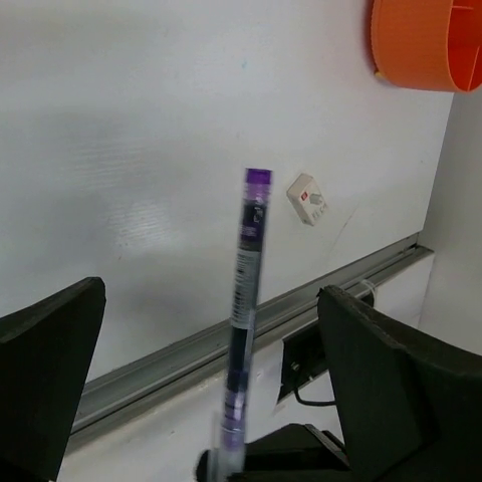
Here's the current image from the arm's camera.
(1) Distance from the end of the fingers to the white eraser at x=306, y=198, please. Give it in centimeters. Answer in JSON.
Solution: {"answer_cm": 30.1}
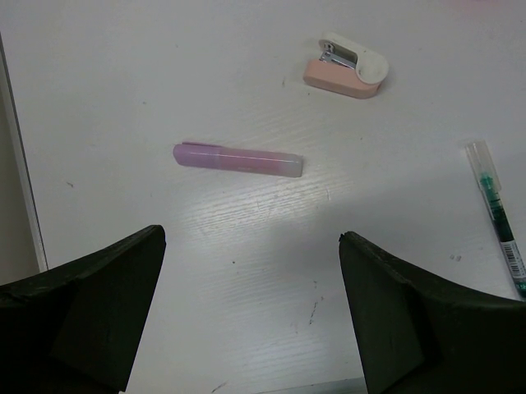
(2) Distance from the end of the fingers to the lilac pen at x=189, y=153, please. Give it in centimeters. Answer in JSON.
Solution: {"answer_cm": 16.8}
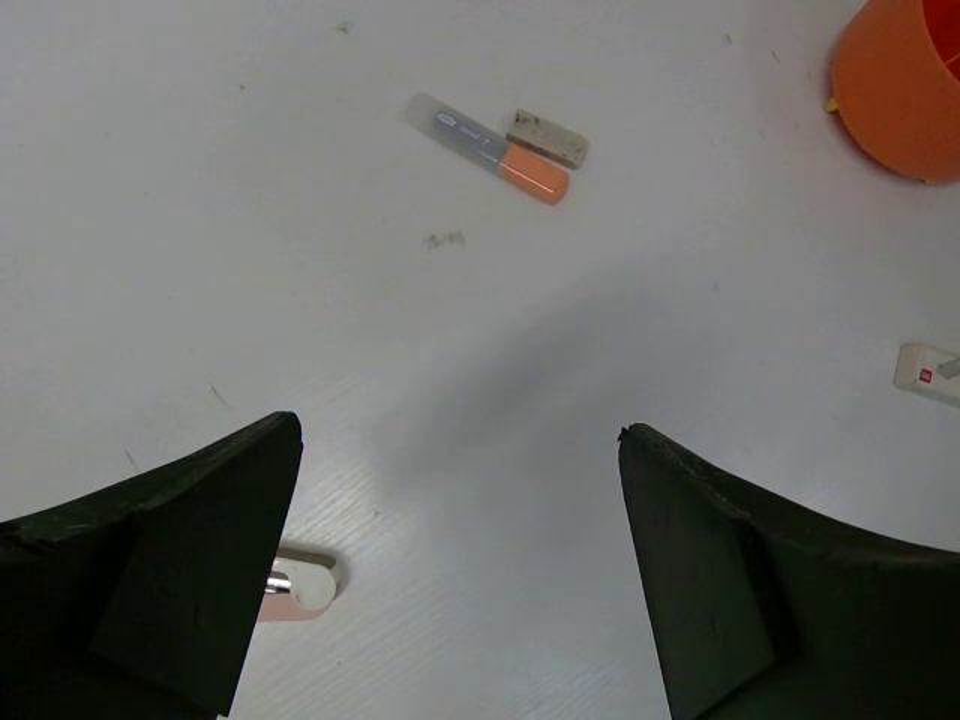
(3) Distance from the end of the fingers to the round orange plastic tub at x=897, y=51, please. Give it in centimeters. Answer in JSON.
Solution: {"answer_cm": 39.1}
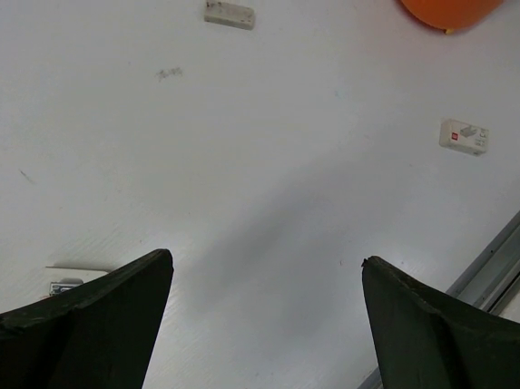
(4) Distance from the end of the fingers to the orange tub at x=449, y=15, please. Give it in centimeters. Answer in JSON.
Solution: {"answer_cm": 42.3}
